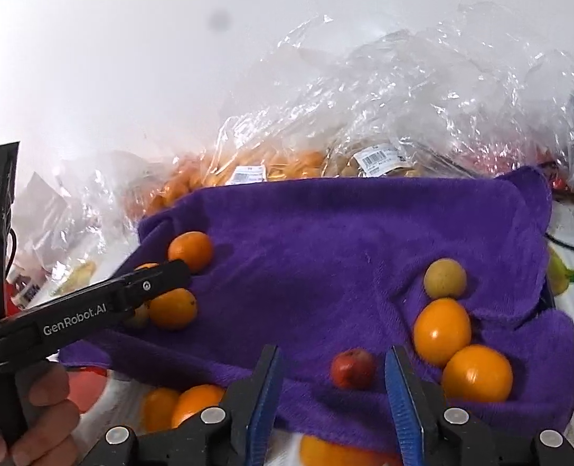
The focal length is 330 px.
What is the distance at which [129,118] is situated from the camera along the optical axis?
52.5 centimetres

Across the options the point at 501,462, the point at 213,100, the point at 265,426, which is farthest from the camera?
the point at 213,100

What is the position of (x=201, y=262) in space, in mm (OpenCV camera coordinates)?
(-76, 24, 282)

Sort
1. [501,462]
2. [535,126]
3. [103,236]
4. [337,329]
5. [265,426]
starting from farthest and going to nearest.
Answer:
[103,236] > [535,126] > [337,329] > [265,426] > [501,462]

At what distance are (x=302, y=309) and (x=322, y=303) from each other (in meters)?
0.014

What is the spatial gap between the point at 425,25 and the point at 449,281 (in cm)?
35.1

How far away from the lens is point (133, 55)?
45.6cm

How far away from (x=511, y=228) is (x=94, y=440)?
341mm

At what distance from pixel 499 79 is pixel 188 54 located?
42.5cm

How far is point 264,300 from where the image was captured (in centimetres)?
23.4

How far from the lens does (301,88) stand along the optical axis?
1.272 ft

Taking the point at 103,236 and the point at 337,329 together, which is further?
the point at 103,236

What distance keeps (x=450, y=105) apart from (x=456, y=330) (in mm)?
261

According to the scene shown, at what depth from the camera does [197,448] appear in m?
0.061

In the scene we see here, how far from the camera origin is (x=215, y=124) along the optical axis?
0.482m

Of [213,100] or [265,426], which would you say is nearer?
[265,426]

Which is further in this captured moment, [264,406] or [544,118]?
[544,118]

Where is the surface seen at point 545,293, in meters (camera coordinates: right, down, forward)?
(0.140, 0.029, 0.134)

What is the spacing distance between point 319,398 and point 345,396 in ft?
0.036

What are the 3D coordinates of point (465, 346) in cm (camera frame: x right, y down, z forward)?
(8.7, 5.5, 13.6)

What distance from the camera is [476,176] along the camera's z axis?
10.60 inches

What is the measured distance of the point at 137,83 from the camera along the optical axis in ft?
1.583

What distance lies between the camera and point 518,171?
226mm
